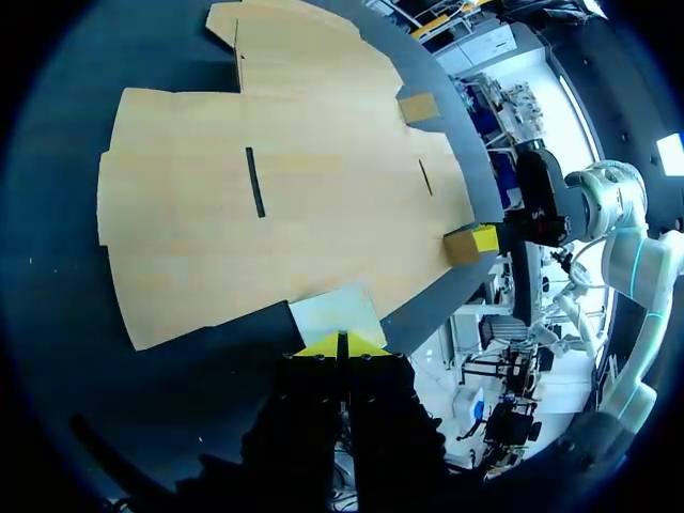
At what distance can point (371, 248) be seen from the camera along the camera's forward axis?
161 mm

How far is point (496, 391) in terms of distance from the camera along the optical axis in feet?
9.908

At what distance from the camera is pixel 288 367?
2.98 inches

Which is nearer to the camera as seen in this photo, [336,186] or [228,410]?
[228,410]

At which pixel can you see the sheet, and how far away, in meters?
(338, 315), 0.124 meters

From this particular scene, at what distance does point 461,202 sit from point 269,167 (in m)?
0.260

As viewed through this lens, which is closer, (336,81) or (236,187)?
(236,187)

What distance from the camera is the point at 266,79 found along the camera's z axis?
0.124 m

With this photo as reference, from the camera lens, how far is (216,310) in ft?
0.303

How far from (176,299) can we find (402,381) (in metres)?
0.102

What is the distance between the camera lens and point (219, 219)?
10.0 cm

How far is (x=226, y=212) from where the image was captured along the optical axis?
0.102 m

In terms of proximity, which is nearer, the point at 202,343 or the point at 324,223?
the point at 202,343

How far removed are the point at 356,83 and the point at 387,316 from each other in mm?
226

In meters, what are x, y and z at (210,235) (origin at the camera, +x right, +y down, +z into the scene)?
(-0.065, -0.007, 0.095)

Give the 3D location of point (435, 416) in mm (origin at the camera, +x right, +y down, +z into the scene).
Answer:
(839, 1515, 1528)

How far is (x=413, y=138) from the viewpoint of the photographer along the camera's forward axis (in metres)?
0.233

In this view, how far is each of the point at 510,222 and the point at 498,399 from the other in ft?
17.841
